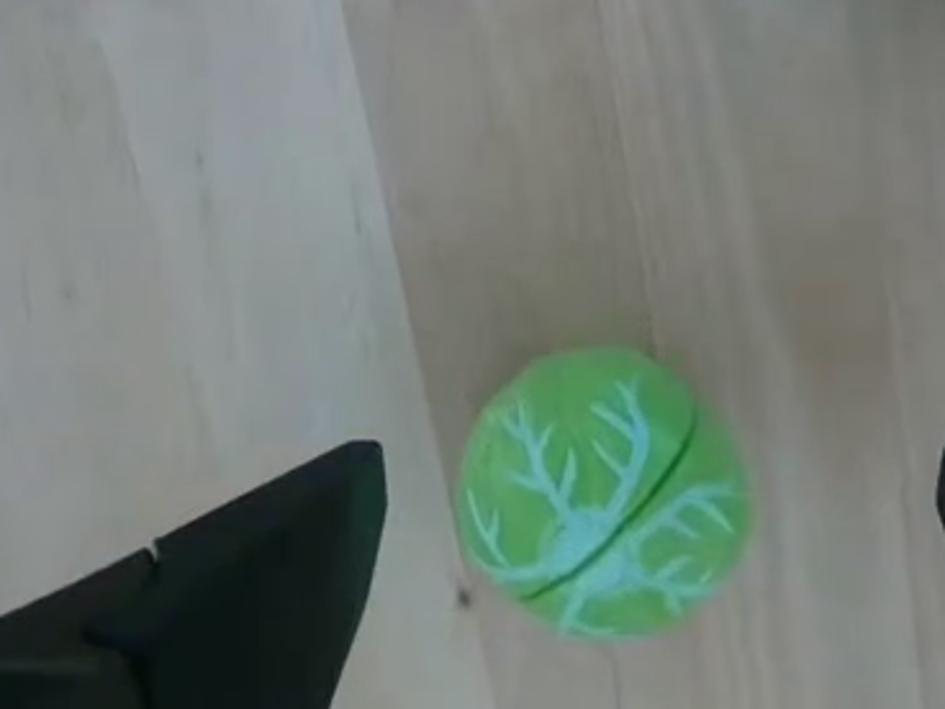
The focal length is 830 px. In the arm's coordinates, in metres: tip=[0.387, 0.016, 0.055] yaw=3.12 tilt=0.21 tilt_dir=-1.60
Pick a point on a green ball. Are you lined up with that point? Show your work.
Green ball: at (602, 522)
Spot straight below the gripper: (659, 439)
Gap right in the picture ≈ -0.009 m
Gap up in the picture ≈ -0.012 m
Picture right, in the arm's axes = (cos(yaw), sin(yaw)) = (cos(3.12), sin(3.12)) = (-1.000, 0.022)
Picture up, in the arm's axes = (-sin(yaw), cos(yaw)) = (-0.022, -1.000)
Move = gap right × picture right + gap up × picture up = -0.009 × (-1.000, 0.022) + (-0.012) × (-0.022, -1.000) = (0.009, 0.012) m
Goal = tip + move = (0.387, 0.016) + (0.009, 0.012) = (0.396, 0.028) m
Distance to move = √(0.009² + 0.012²) = 0.015 m
Lined up (within 0.02 m)? 0.015 < 0.02, so yes
